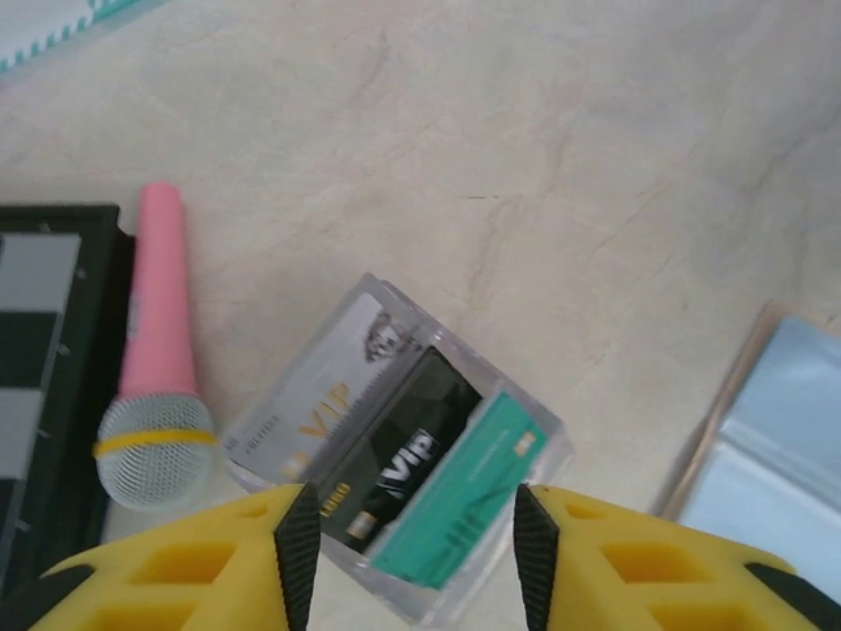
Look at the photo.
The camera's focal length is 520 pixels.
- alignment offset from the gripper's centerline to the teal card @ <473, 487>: right 1.0 in, down 3.7 in
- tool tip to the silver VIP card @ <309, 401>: 5.0 in
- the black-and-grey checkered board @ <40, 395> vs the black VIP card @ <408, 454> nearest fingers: the black VIP card
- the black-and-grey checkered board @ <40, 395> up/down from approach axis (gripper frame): down 2.6 in
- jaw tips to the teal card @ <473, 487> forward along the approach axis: 4.0 in
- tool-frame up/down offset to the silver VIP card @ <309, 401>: down 2.1 in
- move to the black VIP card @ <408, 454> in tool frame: left 0.1 in, down 3.1 in, forward 4.2 in
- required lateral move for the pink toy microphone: left
